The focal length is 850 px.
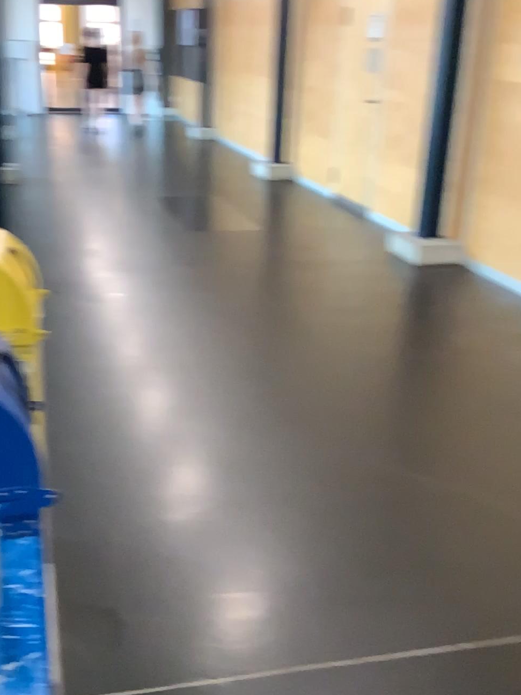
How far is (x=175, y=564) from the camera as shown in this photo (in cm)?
270

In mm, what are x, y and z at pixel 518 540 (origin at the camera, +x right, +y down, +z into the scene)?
(870, 654, 2934)

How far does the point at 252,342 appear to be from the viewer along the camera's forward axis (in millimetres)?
4639

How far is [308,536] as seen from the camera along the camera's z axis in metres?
2.91

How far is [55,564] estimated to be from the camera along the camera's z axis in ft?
8.45

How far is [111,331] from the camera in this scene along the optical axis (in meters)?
4.72

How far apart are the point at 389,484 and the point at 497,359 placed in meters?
1.54

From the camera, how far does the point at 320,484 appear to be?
326 centimetres

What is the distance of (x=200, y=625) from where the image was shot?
243cm

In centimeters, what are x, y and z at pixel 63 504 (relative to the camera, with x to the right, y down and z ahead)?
(-70, 55, 296)

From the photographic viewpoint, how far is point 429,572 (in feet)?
8.99

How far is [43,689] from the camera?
1.55 metres

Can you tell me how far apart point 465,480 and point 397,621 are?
96 cm

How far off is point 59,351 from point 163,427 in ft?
3.33

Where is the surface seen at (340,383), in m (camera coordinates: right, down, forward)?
(0.39, 0.18, 4.18)
